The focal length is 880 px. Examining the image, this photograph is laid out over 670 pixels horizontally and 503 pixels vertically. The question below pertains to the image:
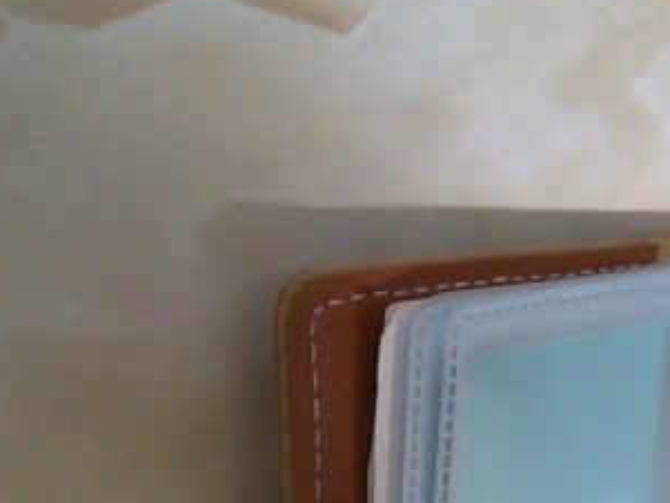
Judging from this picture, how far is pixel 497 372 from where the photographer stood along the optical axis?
9.8 centimetres

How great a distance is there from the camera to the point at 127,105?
0.09 m

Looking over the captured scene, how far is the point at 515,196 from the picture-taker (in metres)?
0.11

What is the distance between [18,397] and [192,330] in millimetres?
19

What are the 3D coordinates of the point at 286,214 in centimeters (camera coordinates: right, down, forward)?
(-0.5, -0.4, 9.6)

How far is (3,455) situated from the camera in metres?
0.09

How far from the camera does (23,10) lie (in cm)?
8.1

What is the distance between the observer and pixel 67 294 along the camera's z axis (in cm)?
8.7

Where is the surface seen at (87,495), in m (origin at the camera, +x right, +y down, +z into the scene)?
(-0.026, 0.026, 0.091)

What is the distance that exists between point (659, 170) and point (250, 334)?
6.4cm

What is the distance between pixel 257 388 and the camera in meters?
0.10

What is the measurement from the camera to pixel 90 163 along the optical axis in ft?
0.28

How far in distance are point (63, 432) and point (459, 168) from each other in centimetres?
5.4

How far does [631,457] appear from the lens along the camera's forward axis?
4.54 inches

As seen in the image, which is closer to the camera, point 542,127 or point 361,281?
point 361,281

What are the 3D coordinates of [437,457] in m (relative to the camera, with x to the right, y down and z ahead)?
(0.011, 0.023, 0.095)

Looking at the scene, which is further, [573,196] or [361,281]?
[573,196]

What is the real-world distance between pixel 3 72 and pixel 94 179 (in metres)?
0.01

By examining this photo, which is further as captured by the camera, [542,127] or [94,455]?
[542,127]

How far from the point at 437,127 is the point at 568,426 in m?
0.04

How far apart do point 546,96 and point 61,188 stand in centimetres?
5.9
